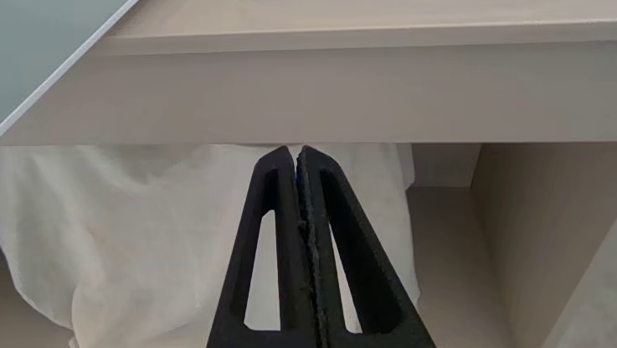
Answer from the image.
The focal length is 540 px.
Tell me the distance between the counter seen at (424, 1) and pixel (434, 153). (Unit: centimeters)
about 54 cm

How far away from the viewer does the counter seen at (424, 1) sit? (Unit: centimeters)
about 38 cm

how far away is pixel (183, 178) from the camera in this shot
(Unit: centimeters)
about 60 cm

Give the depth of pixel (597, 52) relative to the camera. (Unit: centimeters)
about 38 cm

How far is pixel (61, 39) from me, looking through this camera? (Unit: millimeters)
about 298 mm

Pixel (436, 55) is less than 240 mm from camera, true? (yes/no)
no

